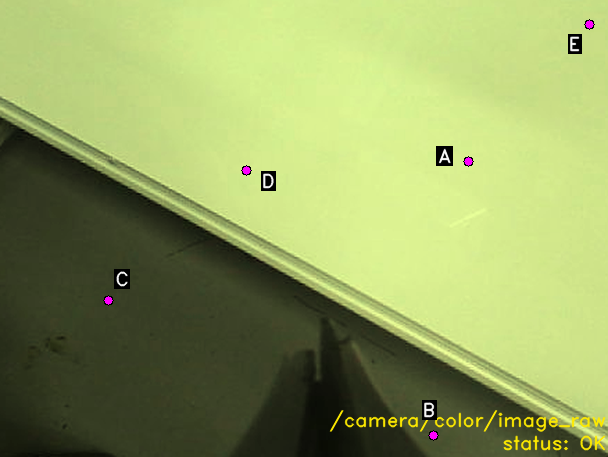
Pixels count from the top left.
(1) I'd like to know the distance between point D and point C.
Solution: 0.841m
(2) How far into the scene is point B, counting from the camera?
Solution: 1.119m
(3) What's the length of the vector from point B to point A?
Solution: 0.816m
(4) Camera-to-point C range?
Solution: 1.244m
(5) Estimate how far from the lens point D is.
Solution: 0.482m
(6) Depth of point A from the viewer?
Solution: 0.402m
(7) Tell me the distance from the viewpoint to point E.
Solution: 0.340m
